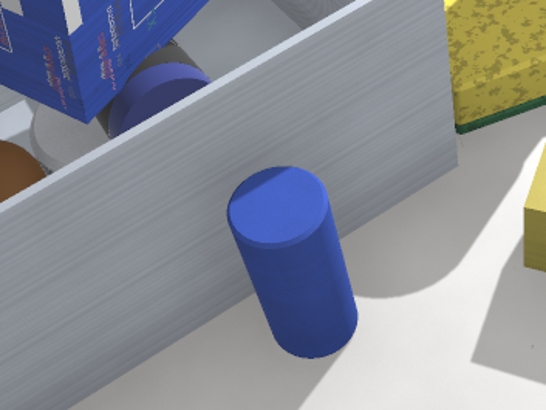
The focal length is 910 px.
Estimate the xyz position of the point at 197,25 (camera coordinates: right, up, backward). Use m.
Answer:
(-0.044, 0.105, -0.524)

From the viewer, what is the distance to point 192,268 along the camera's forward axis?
373mm

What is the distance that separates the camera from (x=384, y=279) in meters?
0.398

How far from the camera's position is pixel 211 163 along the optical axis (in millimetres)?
339

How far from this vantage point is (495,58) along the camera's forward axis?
1.375 ft

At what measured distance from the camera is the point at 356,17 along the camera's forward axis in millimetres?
330

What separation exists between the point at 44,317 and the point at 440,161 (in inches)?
7.45

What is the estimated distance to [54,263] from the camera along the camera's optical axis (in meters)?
0.330

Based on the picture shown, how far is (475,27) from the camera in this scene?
1.424 feet

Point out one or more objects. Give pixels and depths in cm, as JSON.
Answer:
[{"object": "sponge", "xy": [506, 31], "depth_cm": 42.8}]

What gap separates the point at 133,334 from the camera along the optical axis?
1.249 ft

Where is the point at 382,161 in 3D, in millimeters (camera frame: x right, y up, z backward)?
(47, 19, -394)
